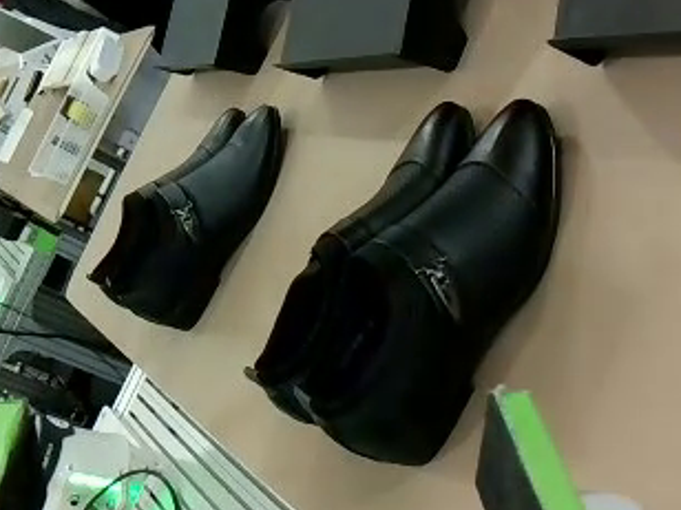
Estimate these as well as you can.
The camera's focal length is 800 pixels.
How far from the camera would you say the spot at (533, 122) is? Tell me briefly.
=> Around 21.5 inches.
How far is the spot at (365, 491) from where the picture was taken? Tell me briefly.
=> 22.3 inches or so.
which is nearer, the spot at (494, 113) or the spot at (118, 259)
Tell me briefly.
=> The spot at (494, 113), by the look of it.
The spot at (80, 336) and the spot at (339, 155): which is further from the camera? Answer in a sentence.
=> I think the spot at (80, 336).
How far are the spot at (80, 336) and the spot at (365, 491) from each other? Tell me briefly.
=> 68.4 inches or so.
